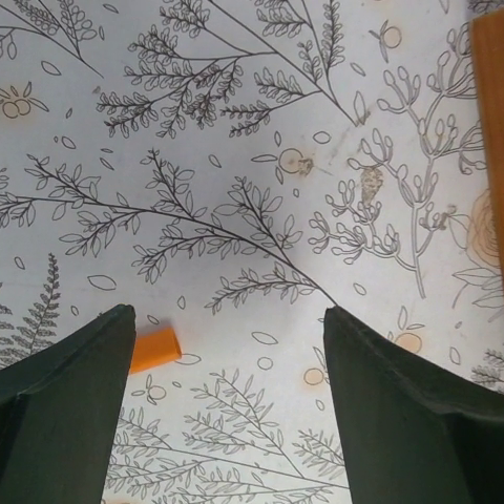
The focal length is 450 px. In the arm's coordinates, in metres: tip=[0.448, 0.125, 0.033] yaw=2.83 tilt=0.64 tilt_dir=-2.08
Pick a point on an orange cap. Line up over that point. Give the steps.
Orange cap: at (154, 349)
Spot straight below the gripper: (218, 288)
Gap right in the picture ≈ -0.026 m
Gap up in the picture ≈ -0.022 m
Picture right, in the arm's axes = (cos(yaw), sin(yaw)) = (cos(2.83), sin(2.83)) = (-0.952, 0.307)
Picture up, in the arm's axes = (-sin(yaw), cos(yaw)) = (-0.307, -0.952)
Move = gap right × picture right + gap up × picture up = -0.026 × (-0.952, 0.307) + (-0.022) × (-0.307, -0.952) = (0.032, 0.013) m
Goal = tip + move = (0.448, 0.125) + (0.032, 0.013) = (0.480, 0.138) m
Length of the move = √(0.032² + 0.013²) = 0.035 m
Lined up to begin with (within 0.02 m)? 0.035 ≥ 0.02, so no
